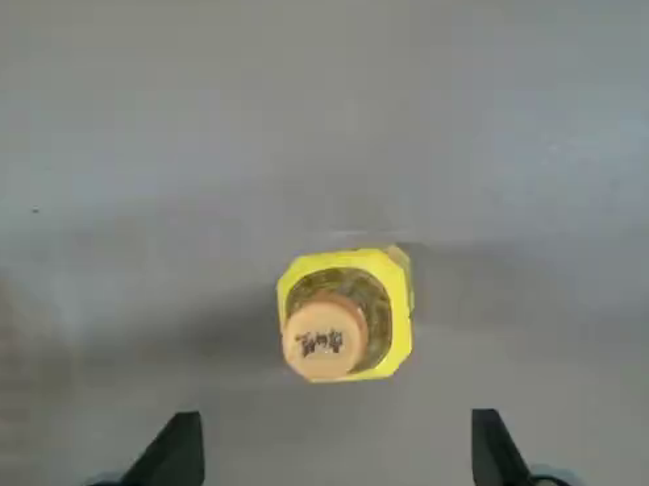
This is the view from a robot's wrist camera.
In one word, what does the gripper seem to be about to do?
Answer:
Grasping
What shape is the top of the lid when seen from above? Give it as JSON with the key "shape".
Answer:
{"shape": "round"}
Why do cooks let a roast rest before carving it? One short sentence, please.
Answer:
Resting helps the meat hold on to its juices when it is cut.
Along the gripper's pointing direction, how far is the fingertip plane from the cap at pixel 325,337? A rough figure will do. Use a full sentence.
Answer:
The forward distance from the fingertips along the tool axis to the cap at pixel 325,337 is 0.03 m.
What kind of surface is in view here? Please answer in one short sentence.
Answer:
It is a plain, smooth grey surface.
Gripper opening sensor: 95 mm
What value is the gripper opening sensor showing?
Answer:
95 mm
